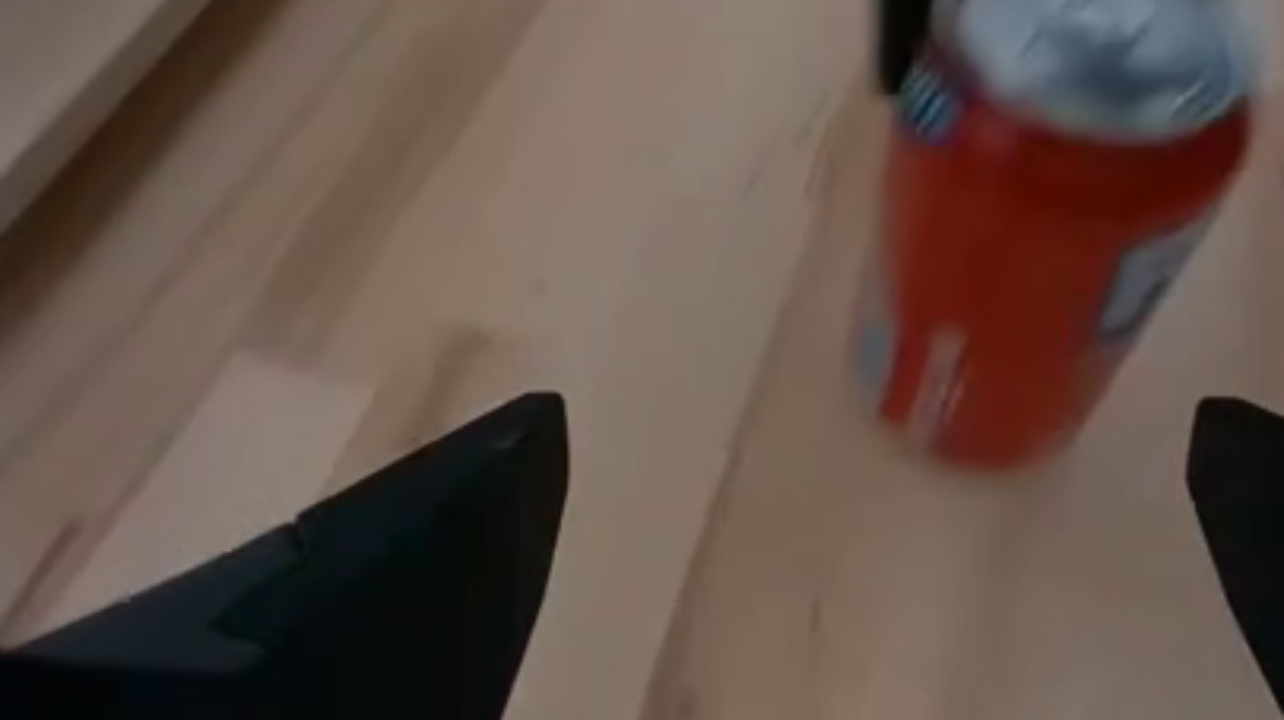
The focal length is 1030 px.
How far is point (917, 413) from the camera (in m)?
0.240
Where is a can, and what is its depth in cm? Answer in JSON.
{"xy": [1076, 103], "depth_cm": 16.5}
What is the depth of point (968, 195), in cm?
17.7
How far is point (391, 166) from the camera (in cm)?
30.8
